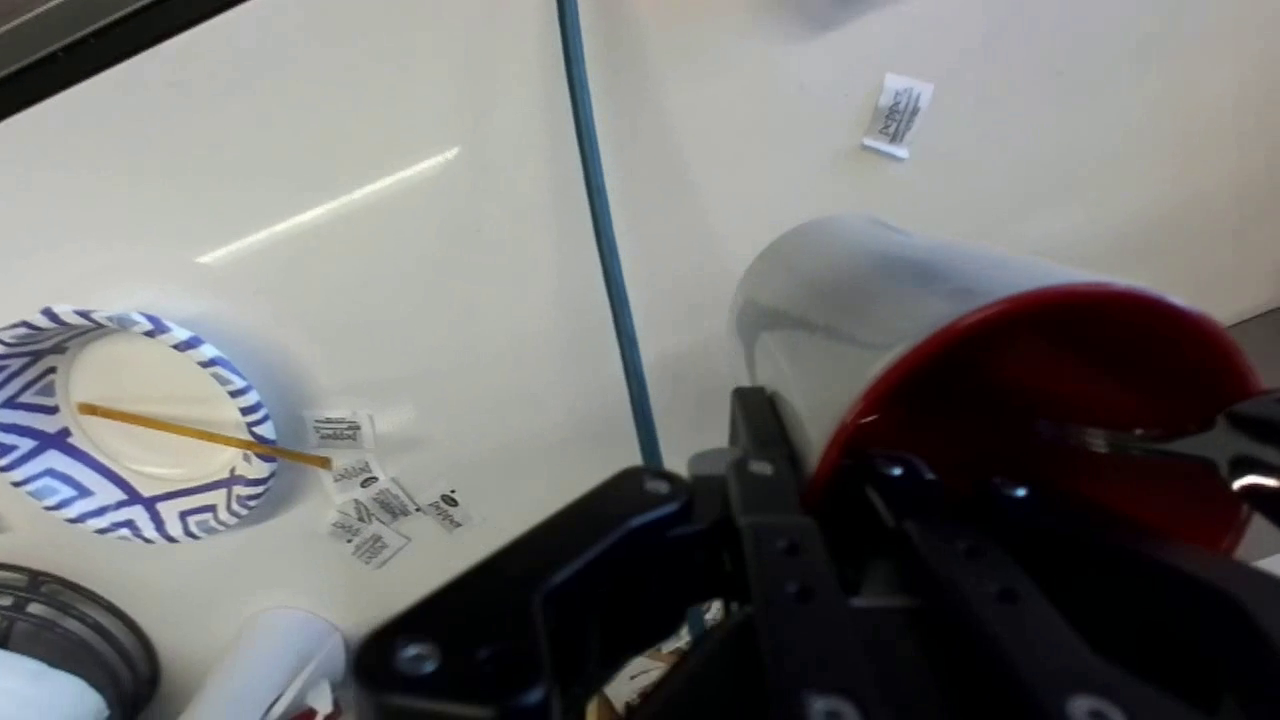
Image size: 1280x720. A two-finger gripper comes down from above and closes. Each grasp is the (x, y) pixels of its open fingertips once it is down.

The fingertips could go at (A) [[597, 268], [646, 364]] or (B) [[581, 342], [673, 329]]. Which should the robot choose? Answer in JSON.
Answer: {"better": "B", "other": "too_narrow"}

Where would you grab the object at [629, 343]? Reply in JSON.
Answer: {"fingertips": [[588, 303], [649, 292]]}

